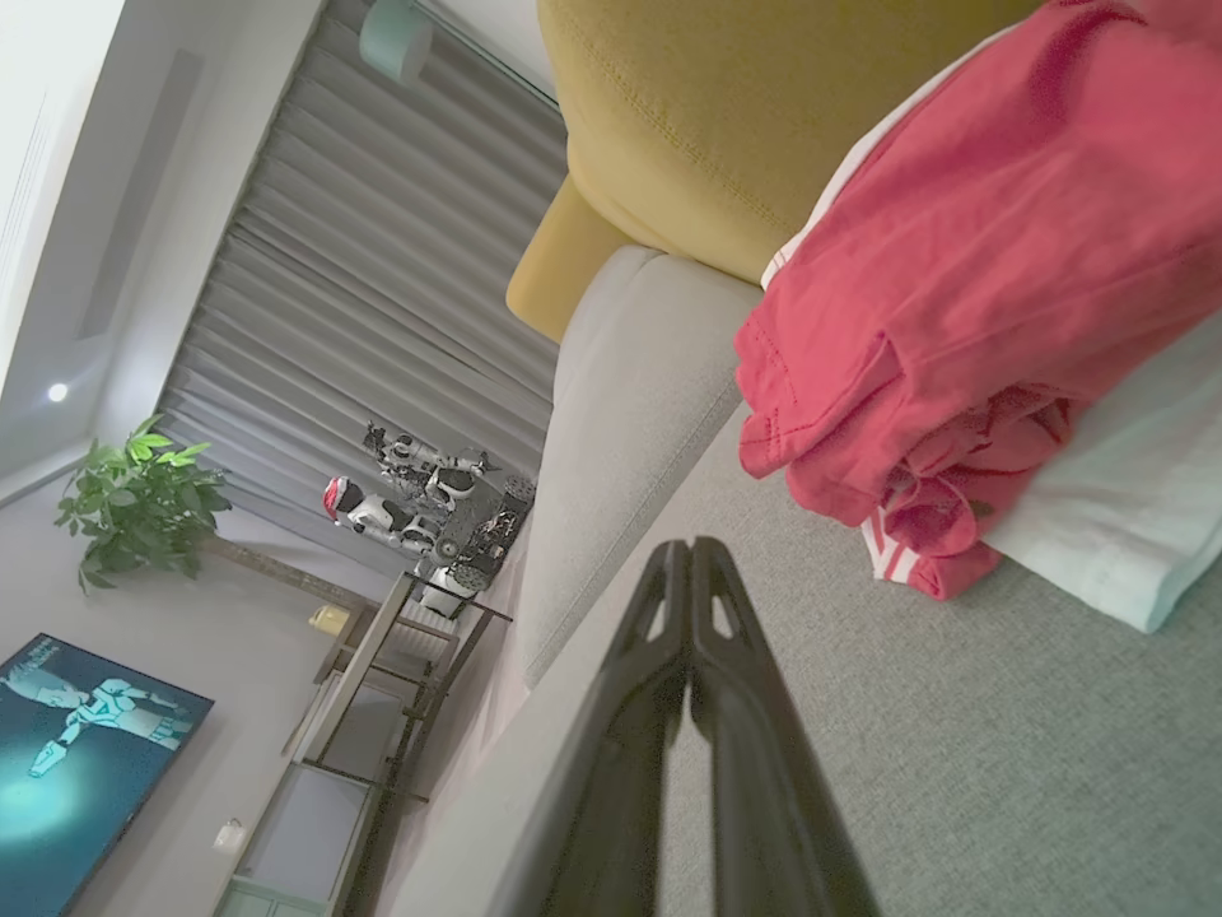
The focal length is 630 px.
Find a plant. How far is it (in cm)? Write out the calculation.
Location: (141, 504)
Edge pixels: (118, 446), (168, 570)
Size in pixels = √((168 - 118)² + (570 - 446)²) = 134 px
Actual size ≈ 65.4 cm
Depth = focal length × actual size / size in pixels = 630 × 65.4 / 134 = 307.5 cm
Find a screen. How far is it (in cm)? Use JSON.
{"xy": [9, 764], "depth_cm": 206.7}
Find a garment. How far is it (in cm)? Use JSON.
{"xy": [1013, 279], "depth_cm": 13.2}
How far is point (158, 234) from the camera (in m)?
3.220
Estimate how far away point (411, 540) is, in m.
3.792
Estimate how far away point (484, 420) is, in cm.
393.7
